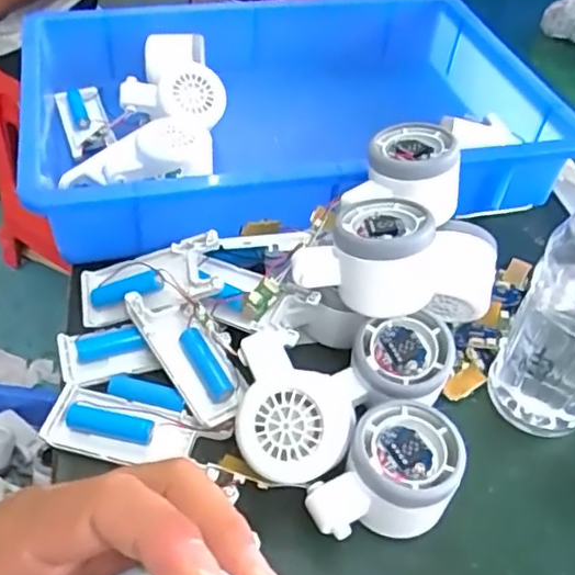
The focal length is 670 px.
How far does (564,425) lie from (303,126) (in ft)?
1.36

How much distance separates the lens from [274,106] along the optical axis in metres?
0.69

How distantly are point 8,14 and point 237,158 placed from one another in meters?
0.49

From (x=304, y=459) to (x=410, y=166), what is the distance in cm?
19.0

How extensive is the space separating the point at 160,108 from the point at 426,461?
0.35 metres

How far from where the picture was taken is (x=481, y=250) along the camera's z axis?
0.44 meters

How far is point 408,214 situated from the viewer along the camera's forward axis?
0.39 metres

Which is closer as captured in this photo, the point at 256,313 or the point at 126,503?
the point at 126,503

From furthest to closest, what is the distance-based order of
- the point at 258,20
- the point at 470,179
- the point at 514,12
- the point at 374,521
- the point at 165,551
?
the point at 514,12
the point at 258,20
the point at 470,179
the point at 374,521
the point at 165,551

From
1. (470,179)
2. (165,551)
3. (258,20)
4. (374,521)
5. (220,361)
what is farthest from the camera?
(258,20)

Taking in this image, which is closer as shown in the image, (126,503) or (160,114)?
(126,503)

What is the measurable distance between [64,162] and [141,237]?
127 millimetres

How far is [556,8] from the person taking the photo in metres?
0.81

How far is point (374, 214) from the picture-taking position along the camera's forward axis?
40.2 centimetres

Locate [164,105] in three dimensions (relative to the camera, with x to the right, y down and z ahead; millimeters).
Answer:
(-101, -148, 540)

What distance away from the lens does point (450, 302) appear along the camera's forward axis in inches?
17.46

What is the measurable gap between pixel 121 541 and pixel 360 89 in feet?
1.93

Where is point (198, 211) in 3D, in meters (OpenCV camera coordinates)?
(-0.062, -0.053, 0.460)

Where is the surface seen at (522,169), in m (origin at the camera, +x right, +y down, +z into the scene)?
(0.184, -0.092, 0.520)

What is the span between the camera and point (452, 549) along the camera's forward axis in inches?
14.57

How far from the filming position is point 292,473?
0.35 m

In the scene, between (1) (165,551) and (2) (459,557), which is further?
(2) (459,557)

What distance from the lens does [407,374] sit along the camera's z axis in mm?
389
